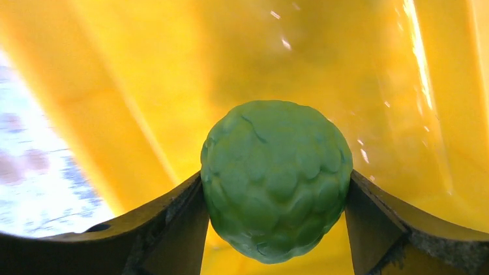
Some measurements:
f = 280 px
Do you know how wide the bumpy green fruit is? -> 6.6 cm
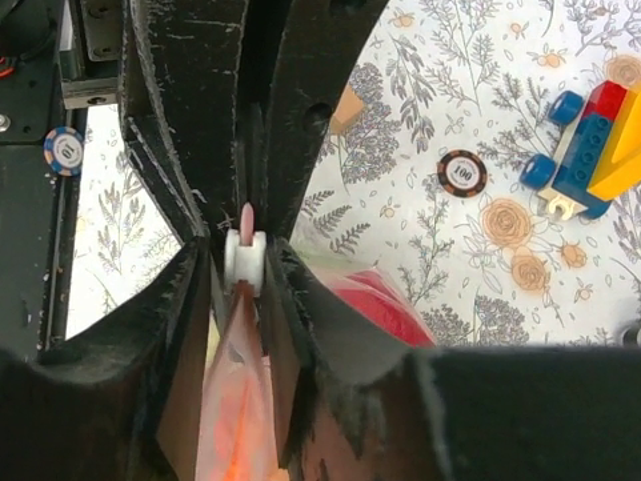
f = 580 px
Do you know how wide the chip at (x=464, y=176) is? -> 4.0 cm
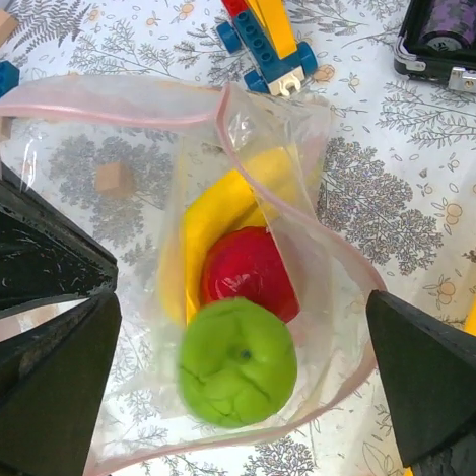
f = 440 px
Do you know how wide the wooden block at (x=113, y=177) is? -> 3.3 cm
